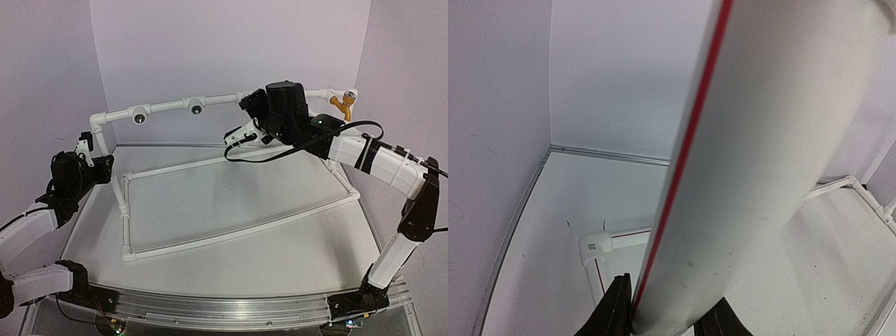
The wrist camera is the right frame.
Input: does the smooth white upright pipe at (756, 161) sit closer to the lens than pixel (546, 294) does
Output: Yes.
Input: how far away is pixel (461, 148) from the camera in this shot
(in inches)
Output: 8.0
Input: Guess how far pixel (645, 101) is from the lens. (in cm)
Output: 51.1
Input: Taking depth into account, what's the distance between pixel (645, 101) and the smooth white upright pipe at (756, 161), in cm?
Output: 49.1
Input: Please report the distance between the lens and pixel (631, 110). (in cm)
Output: 52.3
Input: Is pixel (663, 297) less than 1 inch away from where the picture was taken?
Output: No.
